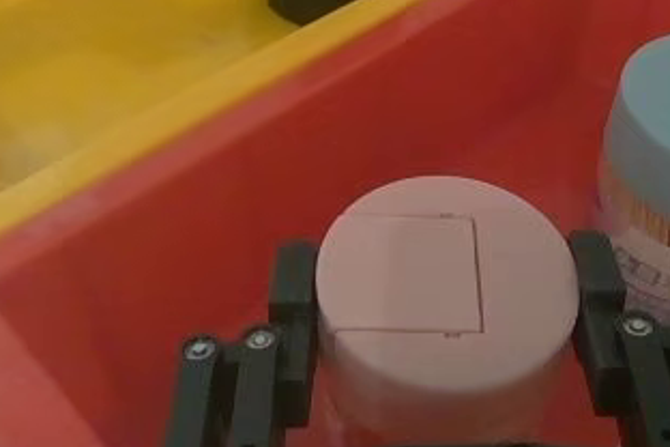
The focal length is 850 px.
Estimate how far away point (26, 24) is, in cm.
33.2
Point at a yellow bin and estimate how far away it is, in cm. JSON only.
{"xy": [7, 7], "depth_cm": 33.8}
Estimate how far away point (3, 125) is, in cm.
29.4
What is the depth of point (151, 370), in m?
0.216
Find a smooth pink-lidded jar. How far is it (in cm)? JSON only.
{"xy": [445, 280], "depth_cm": 15.9}
